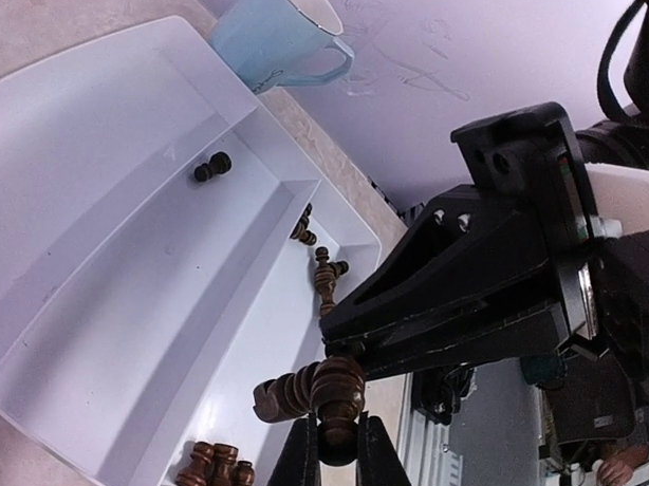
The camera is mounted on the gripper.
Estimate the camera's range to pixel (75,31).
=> around 20.3 cm
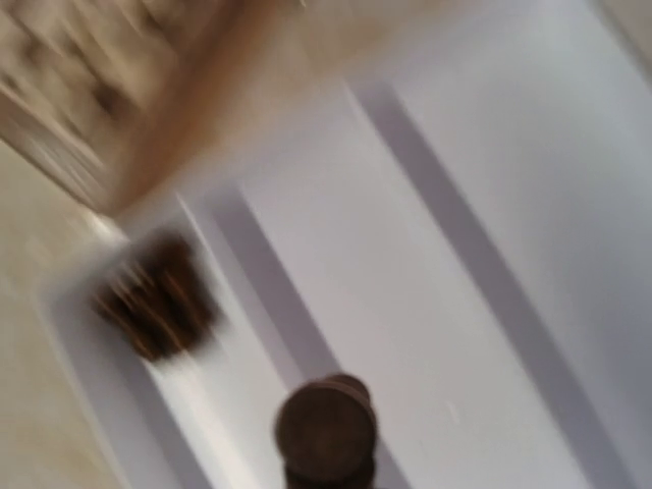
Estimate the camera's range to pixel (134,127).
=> around 22.4 cm
